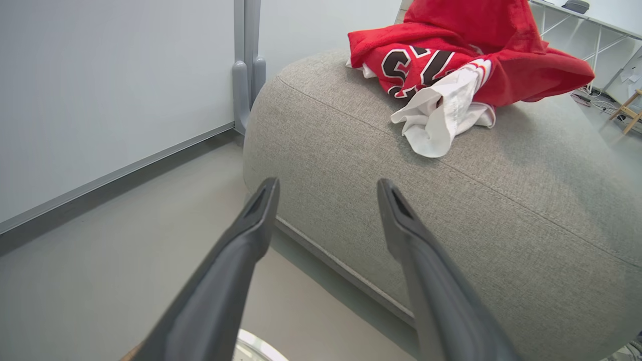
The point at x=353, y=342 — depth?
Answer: 40.5 cm
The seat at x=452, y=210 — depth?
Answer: 25.4 cm
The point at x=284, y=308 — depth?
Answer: 41.8 cm
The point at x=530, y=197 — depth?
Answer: 23.8 cm
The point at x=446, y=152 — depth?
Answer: 24.5 cm
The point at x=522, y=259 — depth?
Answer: 23.5 cm
